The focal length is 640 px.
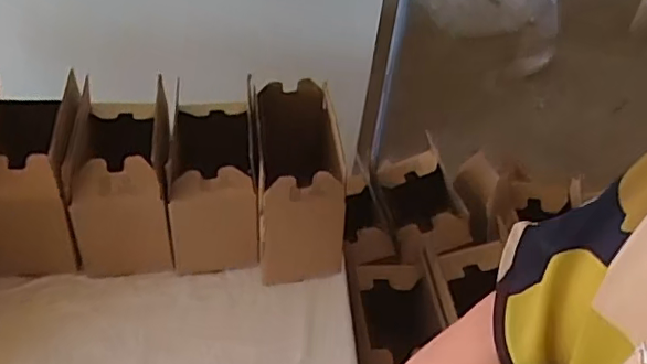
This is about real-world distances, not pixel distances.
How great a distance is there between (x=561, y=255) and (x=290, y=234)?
475 millimetres

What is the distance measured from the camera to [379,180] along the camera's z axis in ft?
3.84

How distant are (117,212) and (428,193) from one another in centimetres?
59.3

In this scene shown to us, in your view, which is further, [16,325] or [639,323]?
[16,325]

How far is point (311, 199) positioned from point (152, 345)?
25.8cm

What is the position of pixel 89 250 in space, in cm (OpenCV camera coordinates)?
(-28.8, 8.5, 79.4)

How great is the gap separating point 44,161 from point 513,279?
0.58 meters

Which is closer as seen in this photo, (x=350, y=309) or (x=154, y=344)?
(x=154, y=344)

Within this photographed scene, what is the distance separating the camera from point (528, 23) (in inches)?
92.92

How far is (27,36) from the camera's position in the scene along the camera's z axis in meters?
1.18

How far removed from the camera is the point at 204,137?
89.7 cm

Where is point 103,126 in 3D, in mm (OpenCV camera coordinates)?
(-296, -75, 866)

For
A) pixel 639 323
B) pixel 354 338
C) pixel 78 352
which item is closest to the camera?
pixel 639 323

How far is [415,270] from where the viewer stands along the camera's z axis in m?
0.97

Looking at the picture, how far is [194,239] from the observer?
31.92 inches

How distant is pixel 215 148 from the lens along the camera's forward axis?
90.5 centimetres

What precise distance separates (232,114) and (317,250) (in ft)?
0.74

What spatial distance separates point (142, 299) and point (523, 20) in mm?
1939

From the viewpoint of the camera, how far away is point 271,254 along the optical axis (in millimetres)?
795

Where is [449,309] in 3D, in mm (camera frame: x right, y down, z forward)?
(168, 169, 855)

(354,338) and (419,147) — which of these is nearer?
(354,338)

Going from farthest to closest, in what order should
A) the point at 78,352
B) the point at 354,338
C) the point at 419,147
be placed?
the point at 419,147 > the point at 354,338 > the point at 78,352

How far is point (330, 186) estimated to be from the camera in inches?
29.05
